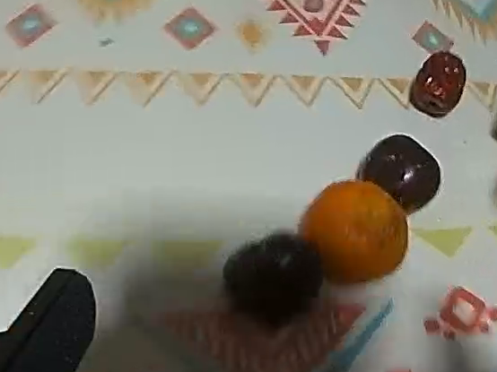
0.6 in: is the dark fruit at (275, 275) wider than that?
Yes.
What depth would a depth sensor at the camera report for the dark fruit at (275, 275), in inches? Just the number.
5.9
